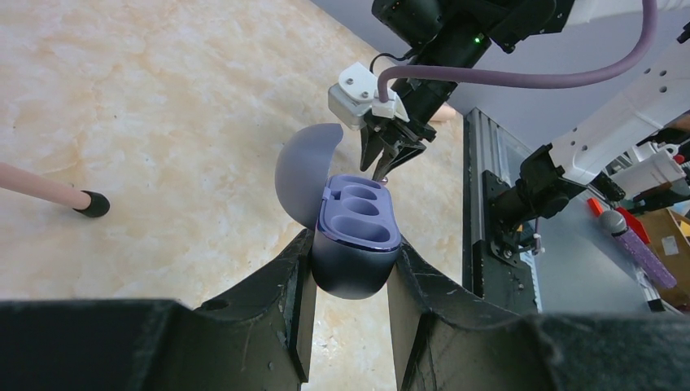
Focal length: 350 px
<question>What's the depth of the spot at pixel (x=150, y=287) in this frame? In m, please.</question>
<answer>I'd estimate 0.284 meters.</answer>
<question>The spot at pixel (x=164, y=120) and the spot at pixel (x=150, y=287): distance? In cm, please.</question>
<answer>The distance is about 18.0 centimeters.</answer>
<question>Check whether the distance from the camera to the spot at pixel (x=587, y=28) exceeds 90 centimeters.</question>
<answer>No</answer>
